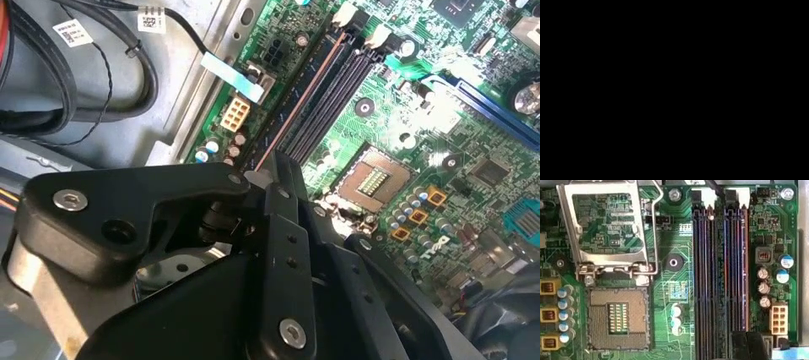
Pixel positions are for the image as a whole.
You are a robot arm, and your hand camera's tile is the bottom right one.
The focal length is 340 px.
What's the grasp width for the open processor socket at (617,314)? Use a full sentence.
Answer: Width-wise, the open processor socket at (617,314) comes in at 0.039 meters.
